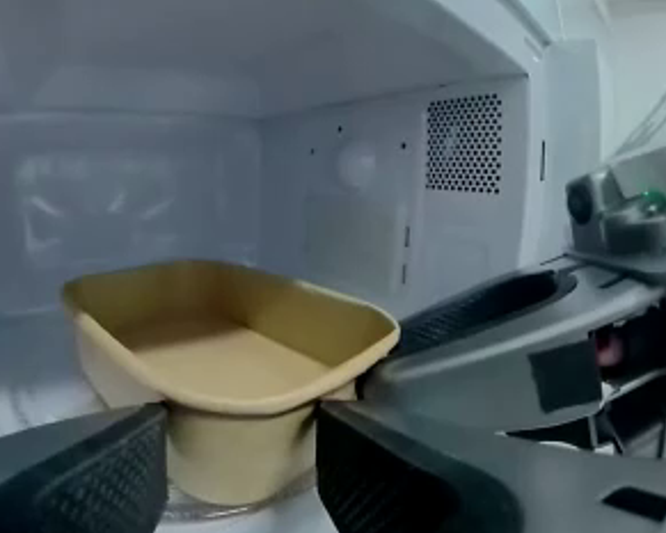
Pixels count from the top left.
The food container at column 230, row 341 — depth? [centimeters] A rough figure will do. Reply in plain English. Around 16 cm.
What's the camera's distance to the spot at column 220, row 385? [centimeters] A rough figure will do. Reply in plain English. I'd say 13 cm.
Tell me which of the spot at column 133, row 419 and the spot at column 401, row 300 sits nearer to the lens. Reply in plain English. The spot at column 133, row 419 is the nearer one.
Need the farther of the spot at column 264, row 145 and the spot at column 358, row 220 from the camera. Reply in plain English. I think the spot at column 264, row 145.
Find the distance between the spot at column 264, row 145 and the food container at column 230, row 341. [centimeters] A rough figure will do. Reply in plain English. Straight line: 25 cm.
